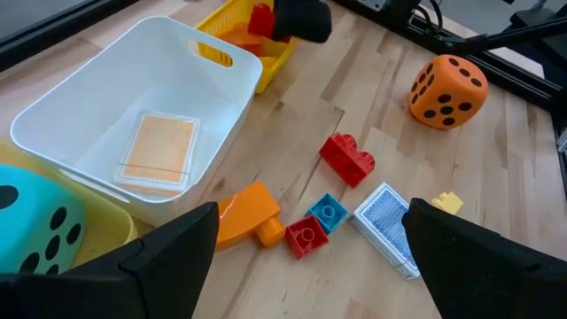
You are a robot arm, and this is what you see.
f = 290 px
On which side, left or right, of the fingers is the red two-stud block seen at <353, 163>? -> Right.
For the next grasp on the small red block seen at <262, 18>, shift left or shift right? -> Left.
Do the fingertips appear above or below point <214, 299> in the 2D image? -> Above.
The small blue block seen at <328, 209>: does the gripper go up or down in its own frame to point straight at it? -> Down.
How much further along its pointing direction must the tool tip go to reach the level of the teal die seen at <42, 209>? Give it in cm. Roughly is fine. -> 7 cm.
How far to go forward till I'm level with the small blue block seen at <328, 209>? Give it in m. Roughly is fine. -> 0.17 m.
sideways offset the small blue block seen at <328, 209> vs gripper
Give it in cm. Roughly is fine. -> 3 cm to the right.
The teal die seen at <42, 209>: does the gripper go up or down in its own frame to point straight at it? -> Down.
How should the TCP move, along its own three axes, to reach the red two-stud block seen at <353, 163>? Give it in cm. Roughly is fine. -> 7 cm to the right / 6 cm down / 22 cm forward.
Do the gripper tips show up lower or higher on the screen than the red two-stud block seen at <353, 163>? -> Lower.
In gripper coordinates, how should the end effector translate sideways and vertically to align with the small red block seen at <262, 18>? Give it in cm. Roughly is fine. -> 5 cm to the left / 11 cm up.
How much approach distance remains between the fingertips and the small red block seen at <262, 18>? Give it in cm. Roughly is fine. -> 36 cm.
